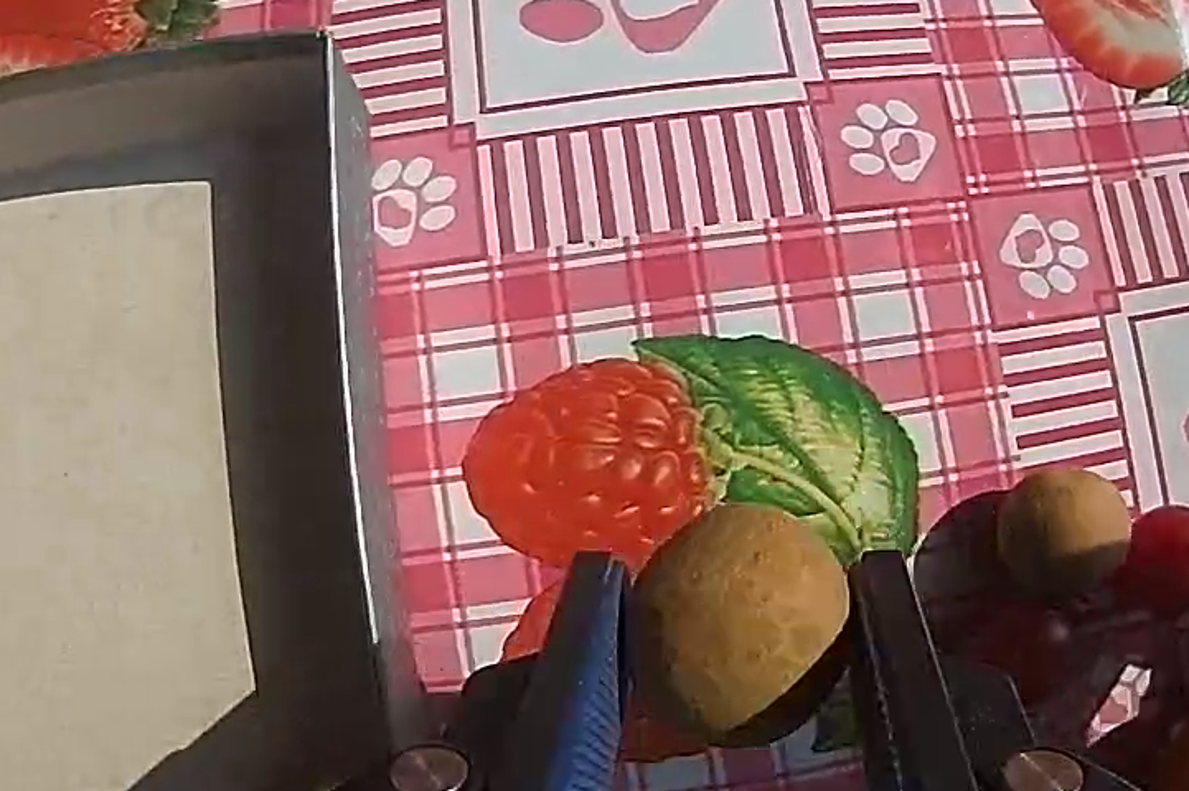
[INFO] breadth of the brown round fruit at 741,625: 2.4 cm
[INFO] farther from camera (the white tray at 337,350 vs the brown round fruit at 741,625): The white tray
